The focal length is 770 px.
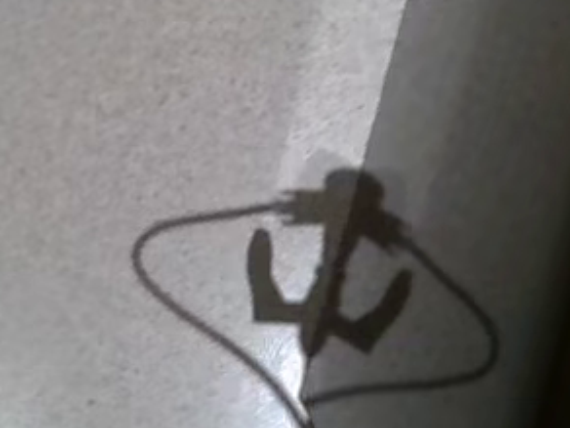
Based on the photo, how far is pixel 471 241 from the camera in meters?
0.246

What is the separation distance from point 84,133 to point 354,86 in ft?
0.576

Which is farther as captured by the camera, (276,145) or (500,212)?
(276,145)

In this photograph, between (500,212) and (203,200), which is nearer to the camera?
(500,212)

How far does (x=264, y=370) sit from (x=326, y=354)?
0.069m

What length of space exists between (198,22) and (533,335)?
1.192 feet

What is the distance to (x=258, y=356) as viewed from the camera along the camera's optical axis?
497mm

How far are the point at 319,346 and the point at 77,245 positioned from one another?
168 millimetres

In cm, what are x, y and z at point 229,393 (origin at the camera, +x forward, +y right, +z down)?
(49.6, -3.7, 11.8)

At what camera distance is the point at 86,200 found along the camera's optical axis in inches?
19.26

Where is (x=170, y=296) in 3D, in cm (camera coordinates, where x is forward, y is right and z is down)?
(49.6, -7.5, 5.4)

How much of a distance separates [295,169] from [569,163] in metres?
0.315

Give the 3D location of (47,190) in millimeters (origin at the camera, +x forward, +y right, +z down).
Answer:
(492, -155, -15)

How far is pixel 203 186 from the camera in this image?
0.491 meters

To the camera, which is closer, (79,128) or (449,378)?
(449,378)

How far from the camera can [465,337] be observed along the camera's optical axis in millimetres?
224

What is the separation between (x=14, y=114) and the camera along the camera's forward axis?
0.498 m

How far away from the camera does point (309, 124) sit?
0.498m

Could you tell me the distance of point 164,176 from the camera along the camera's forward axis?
0.488m

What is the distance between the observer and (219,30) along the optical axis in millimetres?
490

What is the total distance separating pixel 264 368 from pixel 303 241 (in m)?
0.086
